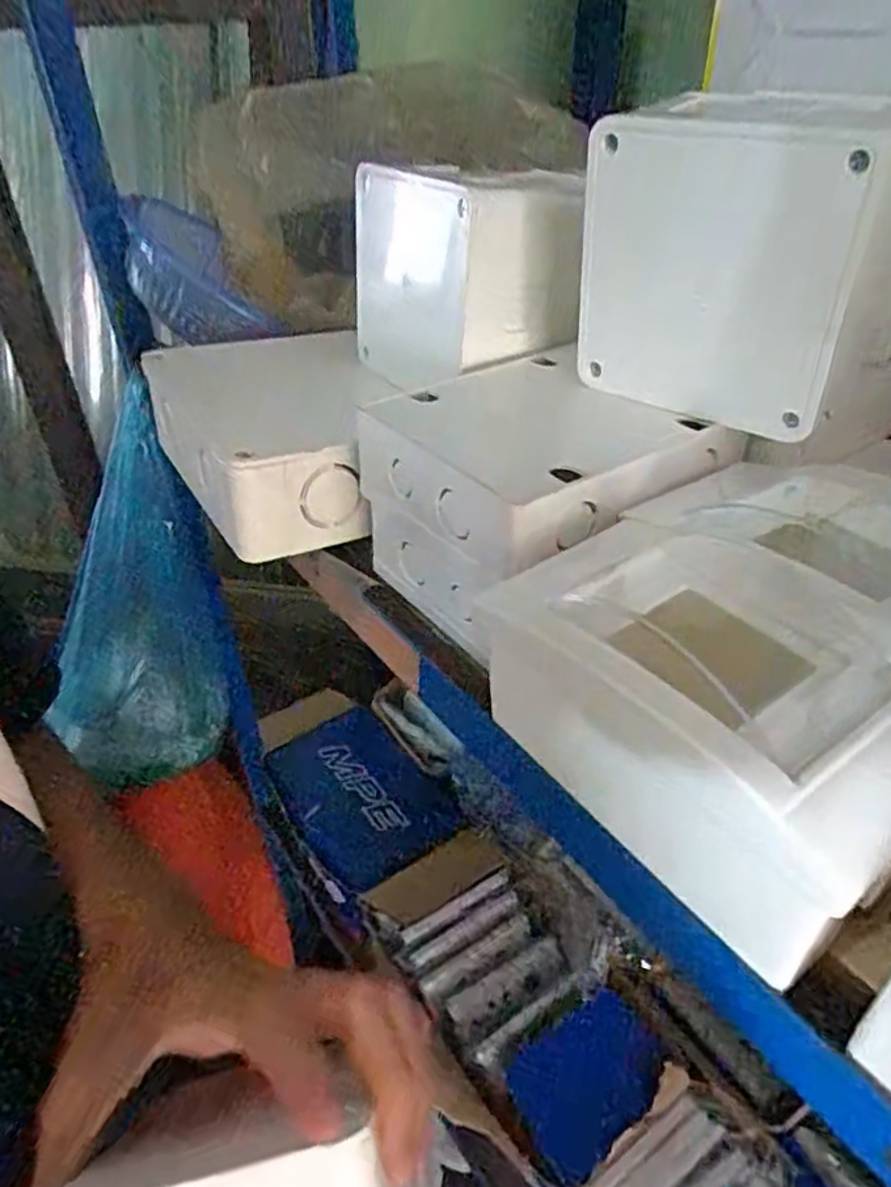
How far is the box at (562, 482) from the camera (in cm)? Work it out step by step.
Opposite edges: (456, 644), (730, 430)
Actual span: about 15.1 cm
Apparent span = sqrt((730 - 456)^2 + (644 - 430)^2) = 348 px
Focal length: about 730 px
Distance from the camera = focal length * actual span / apparent span = 730 * 15.1 / 348 = 31.7 cm
